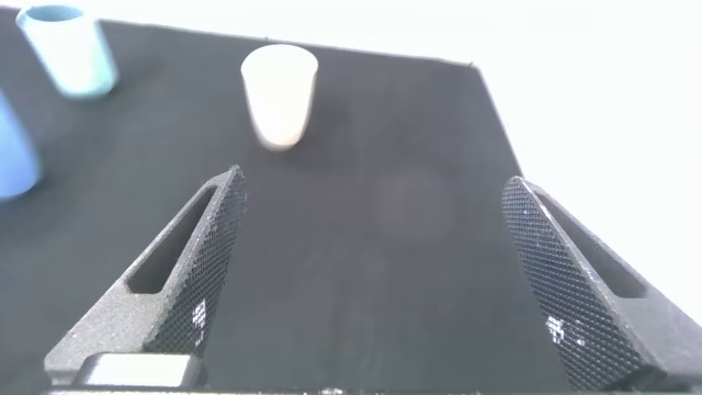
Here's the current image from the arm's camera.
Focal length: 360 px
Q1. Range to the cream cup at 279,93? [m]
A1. 0.389

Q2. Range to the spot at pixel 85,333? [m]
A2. 0.062

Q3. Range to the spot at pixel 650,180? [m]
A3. 0.430

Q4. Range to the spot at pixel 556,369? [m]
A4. 0.312

